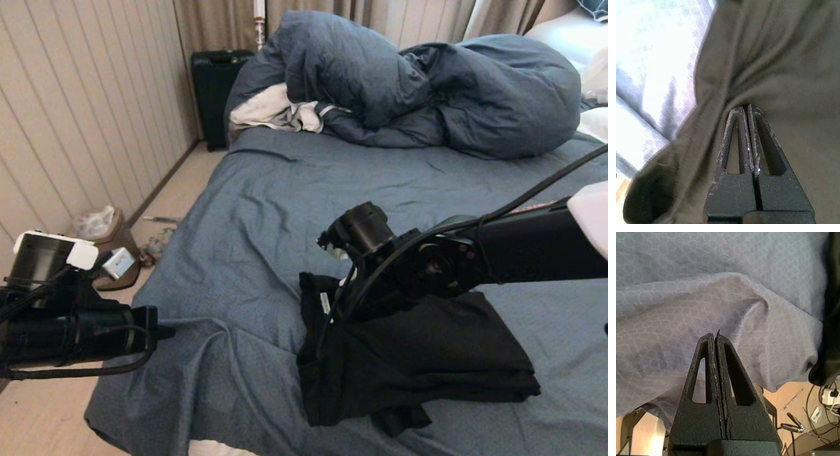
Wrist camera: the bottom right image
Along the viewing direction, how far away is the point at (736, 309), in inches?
7.2in, roughly.
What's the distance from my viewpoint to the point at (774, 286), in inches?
Somewhere near 8.9in.
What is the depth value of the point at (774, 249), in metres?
0.222m.
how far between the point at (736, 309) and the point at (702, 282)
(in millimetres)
About 45mm apart.
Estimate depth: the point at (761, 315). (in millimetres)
About 195mm.
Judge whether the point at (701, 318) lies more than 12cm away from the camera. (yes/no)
yes
